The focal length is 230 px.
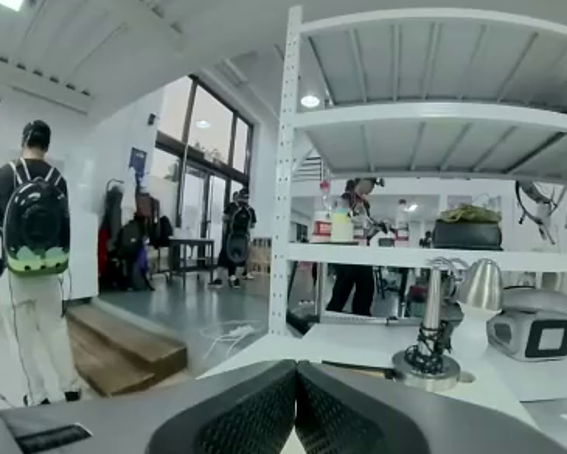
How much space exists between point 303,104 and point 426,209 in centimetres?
386.7

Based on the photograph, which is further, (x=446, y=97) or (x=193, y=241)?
(x=193, y=241)

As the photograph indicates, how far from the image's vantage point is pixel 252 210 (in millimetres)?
3628

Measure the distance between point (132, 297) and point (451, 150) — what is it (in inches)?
130.12

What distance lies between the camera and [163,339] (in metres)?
1.691

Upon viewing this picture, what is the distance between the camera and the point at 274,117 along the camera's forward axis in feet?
19.806

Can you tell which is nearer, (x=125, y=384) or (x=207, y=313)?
(x=125, y=384)

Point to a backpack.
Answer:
[36,265]

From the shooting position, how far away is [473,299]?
220 millimetres

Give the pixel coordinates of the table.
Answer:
[544,378]

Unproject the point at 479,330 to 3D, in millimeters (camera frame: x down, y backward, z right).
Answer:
(124, -215, 237)

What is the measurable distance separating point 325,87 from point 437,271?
106.5 cm

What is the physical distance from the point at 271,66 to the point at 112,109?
3271 mm

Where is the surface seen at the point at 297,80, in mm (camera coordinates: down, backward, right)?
(-505, -736, 43)

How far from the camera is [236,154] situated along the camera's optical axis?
5833 millimetres

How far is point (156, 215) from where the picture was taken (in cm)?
338.4

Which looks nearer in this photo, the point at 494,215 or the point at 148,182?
the point at 494,215

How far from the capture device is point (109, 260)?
273.0 cm

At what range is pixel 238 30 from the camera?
1574 mm
